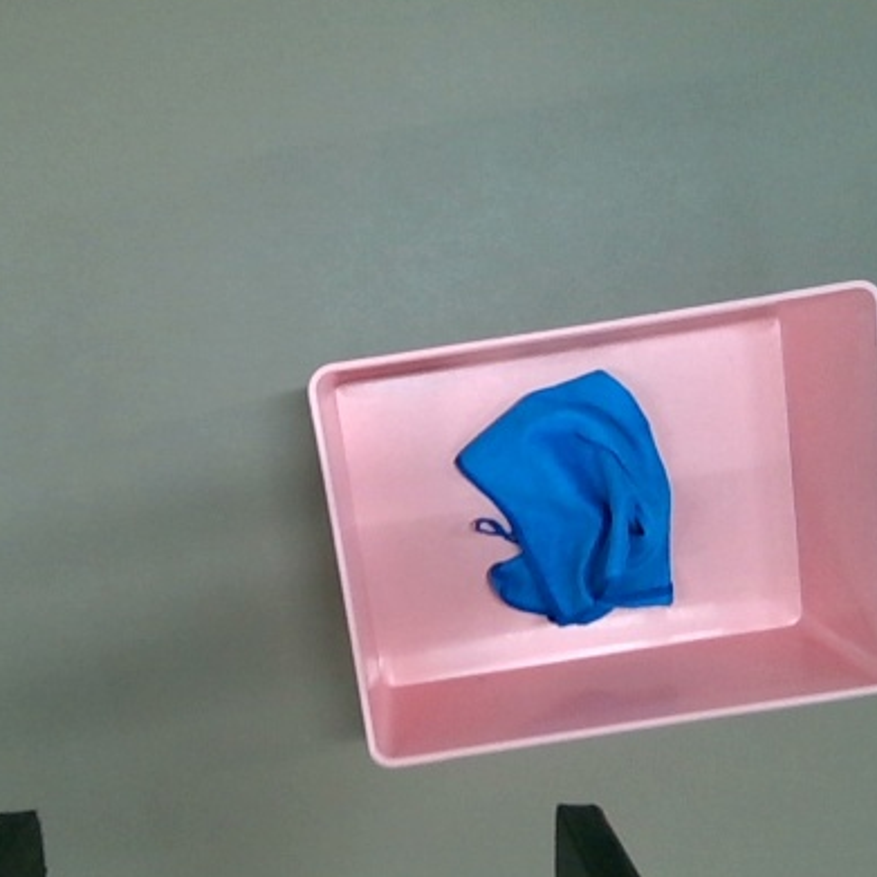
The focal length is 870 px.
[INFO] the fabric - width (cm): 13
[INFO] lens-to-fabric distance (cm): 56
